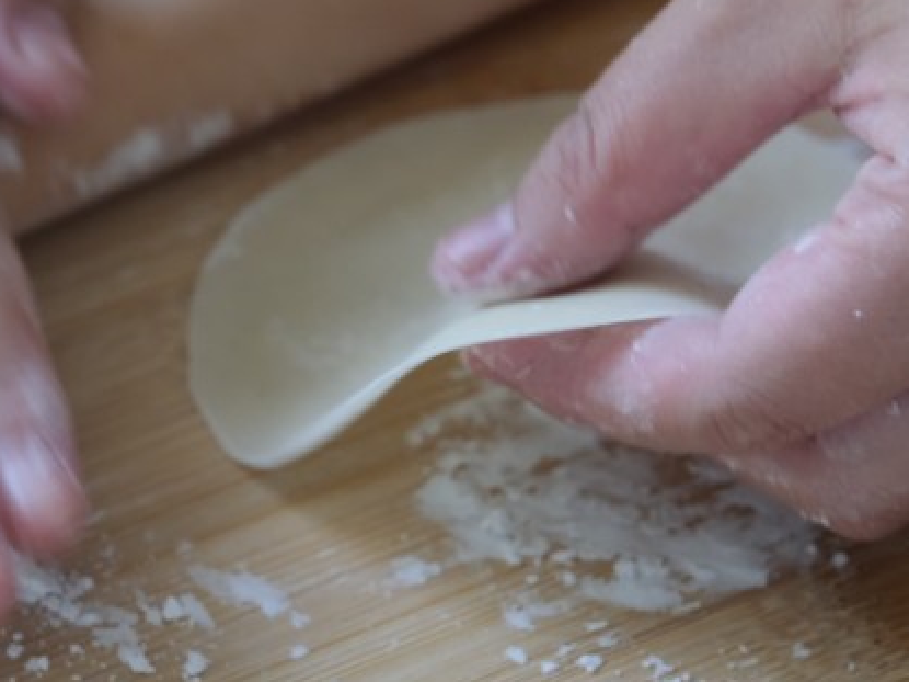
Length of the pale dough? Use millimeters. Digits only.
83
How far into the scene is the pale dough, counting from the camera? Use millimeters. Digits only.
334
